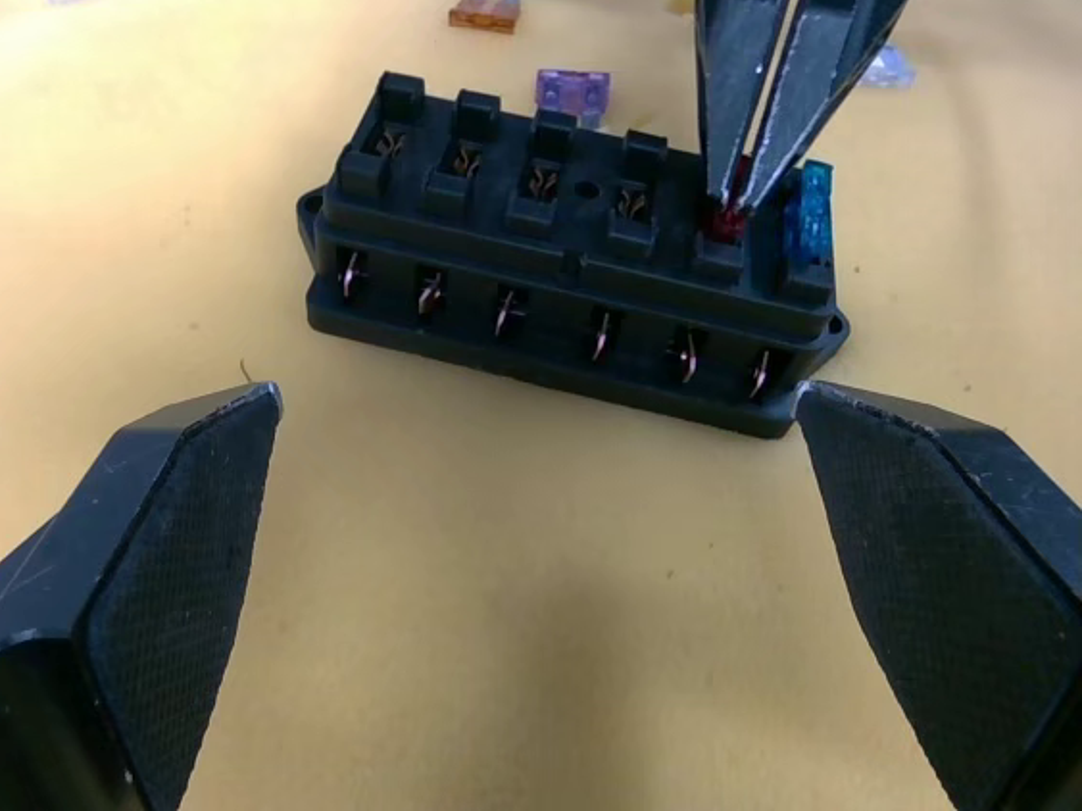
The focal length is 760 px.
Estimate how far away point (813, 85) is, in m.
0.12
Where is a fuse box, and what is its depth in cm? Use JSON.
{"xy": [575, 264], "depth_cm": 13.4}
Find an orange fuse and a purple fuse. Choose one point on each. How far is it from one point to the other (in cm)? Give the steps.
Orange fuse: pixel (483, 14), depth ≈ 21.0 cm
Purple fuse: pixel (575, 87), depth ≈ 19.2 cm
Offset in the image plane ≈ 3.5 cm
Depth offset = 21.0 − 19.2 = 1.8 cm
Total distance = √(offset in the image plane² + depth offset²) = √(3.5² + 1.8²) = 3.9 cm
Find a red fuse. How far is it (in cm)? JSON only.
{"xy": [729, 218], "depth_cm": 12.8}
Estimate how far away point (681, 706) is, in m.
0.11
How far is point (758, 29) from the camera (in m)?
0.12
